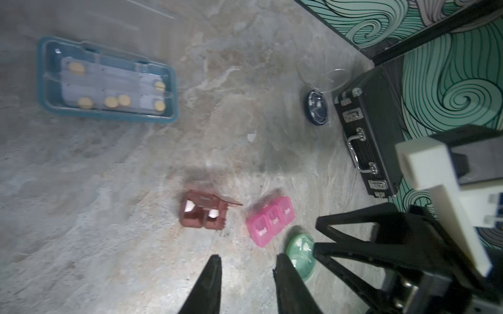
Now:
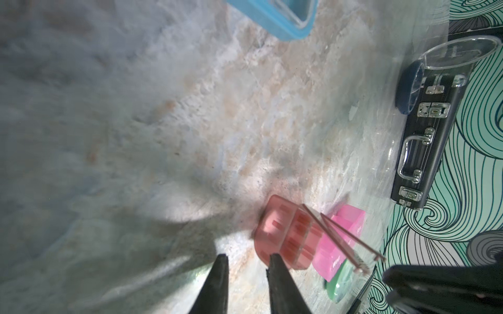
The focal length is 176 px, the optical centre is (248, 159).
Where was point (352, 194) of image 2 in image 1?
[286, 189]
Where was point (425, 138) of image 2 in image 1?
[358, 136]
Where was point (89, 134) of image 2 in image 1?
[102, 169]
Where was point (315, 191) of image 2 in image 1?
[233, 186]
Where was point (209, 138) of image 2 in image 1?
[145, 165]
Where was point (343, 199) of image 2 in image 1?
[274, 193]
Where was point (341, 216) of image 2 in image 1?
[275, 204]
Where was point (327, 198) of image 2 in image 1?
[250, 192]
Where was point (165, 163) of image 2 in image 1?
[128, 176]
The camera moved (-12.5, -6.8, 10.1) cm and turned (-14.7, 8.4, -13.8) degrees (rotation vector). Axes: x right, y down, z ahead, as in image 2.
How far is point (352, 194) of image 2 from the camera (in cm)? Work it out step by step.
Same point in image 1: (286, 189)
Lens distortion: small
With the camera's turn undone = (286, 189) rotated by (14.7, -8.4, 13.8) degrees = (257, 149)
Shift in x = 257 - 352 = -95 px
Pixels from centre = 257 - 248 = 9 px
Depth = (focal length × move right - pixels from centre × move ahead) / shift = (176 × (-12.5) - 9 × 10.1) / (-95) = (-2200 - 90.9) / (-95) = -2290.9 / (-95) = 24.1 cm
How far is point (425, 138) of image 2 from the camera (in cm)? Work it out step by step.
Same point in image 1: (358, 136)
Lens distortion: small
With the camera's turn undone = (358, 136) rotated by (14.7, -8.4, 13.8) degrees = (337, 116)
Shift in x = 337 - 425 = -88 px
Pixels from centre = 337 - 248 = 89 px
Depth = (focal length × move right - pixels from centre × move ahead) / shift = (176 × (-12.5) - 89 × 10.1) / (-88) = (-2200 - 898.9) / (-88) = -3098.9 / (-88) = 35.2 cm
